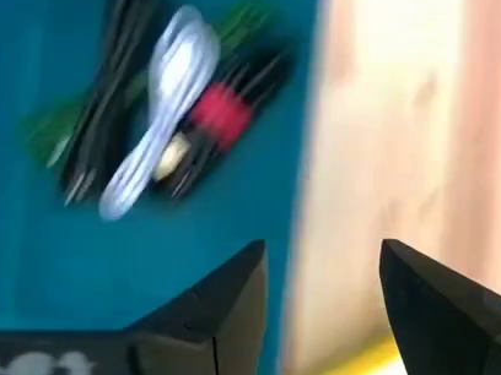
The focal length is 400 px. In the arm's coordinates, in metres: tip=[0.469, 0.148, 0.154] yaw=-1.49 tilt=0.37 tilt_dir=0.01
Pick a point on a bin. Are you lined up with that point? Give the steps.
Bin: at (17, 264)
Where the gripper would land: (302, 224)
Gap right in the image ≈ -0.177 m
Gap up in the image ≈ -0.023 m
Image right, in the arm's axes = (cos(yaw), sin(yaw)) = (cos(-1.49), sin(-1.49)) = (0.081, -0.997)
Image up, in the arm's axes = (-sin(yaw), cos(yaw)) = (0.997, 0.081)
Move = gap right × image right + gap up × image up = -0.177 × (0.081, -0.997) + (-0.023) × (0.997, 0.081) = (-0.037, 0.175) m
Target = tip + move = (0.469, 0.148) + (-0.037, 0.175) = (0.432, 0.323) m
Distance to move = √((-0.037)² + 0.175²) = 0.179 m
Lined up (within 0.02 m)? 0.179 ≥ 0.02, so no
